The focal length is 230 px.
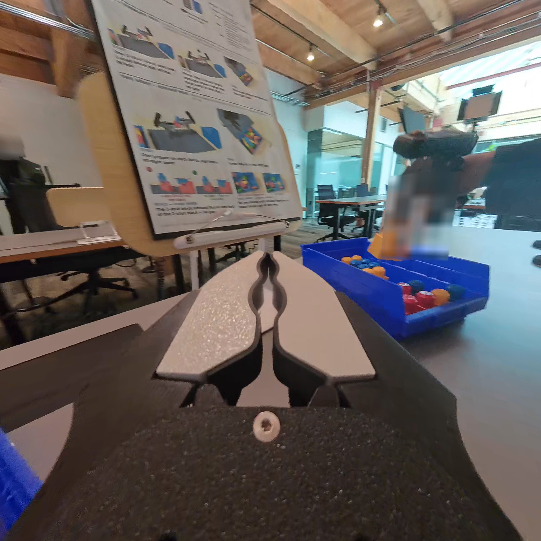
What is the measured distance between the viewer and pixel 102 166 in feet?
0.884

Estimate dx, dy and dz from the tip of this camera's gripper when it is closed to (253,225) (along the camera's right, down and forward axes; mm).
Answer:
(-29, -70, 257)

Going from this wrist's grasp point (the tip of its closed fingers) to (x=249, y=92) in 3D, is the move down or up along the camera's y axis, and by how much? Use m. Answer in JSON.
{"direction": "up", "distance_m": 0.320}

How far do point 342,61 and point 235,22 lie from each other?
19.058 ft

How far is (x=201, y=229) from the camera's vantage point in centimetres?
33.7

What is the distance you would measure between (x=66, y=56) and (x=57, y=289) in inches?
145.42

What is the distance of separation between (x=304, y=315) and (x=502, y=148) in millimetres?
451

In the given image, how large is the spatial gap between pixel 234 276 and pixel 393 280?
547 millimetres

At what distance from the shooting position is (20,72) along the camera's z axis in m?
4.445

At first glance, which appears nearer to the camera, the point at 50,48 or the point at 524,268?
the point at 524,268

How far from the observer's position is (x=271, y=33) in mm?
3927

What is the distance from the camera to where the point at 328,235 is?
3950mm

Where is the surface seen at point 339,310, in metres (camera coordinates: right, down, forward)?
(0.026, 0.015, 0.086)

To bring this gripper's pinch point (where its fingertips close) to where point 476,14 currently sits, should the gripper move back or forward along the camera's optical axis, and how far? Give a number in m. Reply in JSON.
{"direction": "forward", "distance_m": 3.092}

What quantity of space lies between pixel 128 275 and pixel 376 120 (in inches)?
223.74

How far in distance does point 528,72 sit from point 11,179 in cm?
792.4

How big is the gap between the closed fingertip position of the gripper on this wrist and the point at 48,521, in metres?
0.123

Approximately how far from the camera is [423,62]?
13.556 ft

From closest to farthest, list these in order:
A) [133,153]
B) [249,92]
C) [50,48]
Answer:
[133,153]
[249,92]
[50,48]

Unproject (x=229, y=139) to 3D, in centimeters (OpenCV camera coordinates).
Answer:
(-6.9, -22.2, 38.3)

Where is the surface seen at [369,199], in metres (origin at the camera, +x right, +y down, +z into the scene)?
(1.526, -1.091, 3.507)

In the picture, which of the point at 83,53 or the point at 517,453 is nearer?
the point at 517,453

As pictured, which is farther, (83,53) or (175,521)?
(83,53)

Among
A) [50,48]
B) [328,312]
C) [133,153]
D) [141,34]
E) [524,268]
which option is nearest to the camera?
[328,312]

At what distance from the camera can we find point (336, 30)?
3.575 meters

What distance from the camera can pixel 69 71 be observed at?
3.865 metres

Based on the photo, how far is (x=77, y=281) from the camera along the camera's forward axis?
8.250ft
